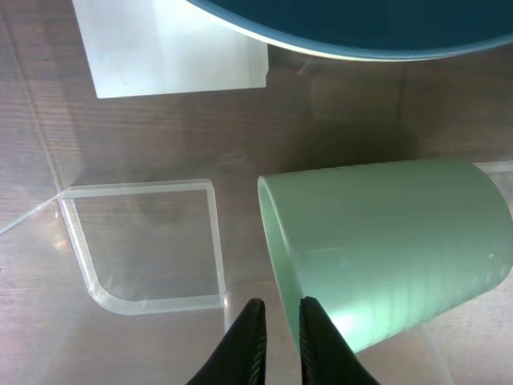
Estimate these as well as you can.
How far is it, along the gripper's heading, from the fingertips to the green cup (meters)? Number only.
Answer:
0.031
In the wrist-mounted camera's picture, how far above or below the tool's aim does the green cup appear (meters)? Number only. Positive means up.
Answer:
0.006
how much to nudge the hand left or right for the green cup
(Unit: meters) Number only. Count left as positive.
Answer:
-0.037
